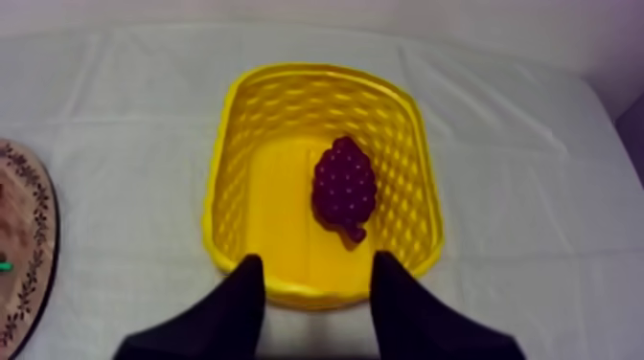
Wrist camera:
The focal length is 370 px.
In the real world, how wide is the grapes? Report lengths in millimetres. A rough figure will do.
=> roughly 61 millimetres
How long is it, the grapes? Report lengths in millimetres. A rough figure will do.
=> roughly 107 millimetres
